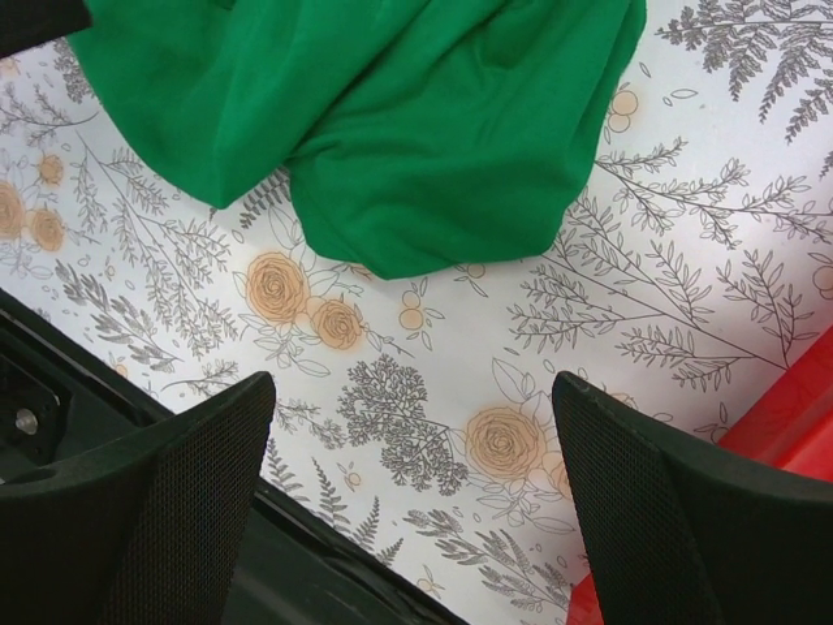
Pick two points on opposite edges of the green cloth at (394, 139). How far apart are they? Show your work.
True size ≈ 21.0 cm
Endpoints: (126, 139), (598, 139)
Apparent size = 598 - 126 = 472 px
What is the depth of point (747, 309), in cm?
20.9
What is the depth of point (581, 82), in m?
0.18
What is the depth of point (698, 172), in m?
0.20
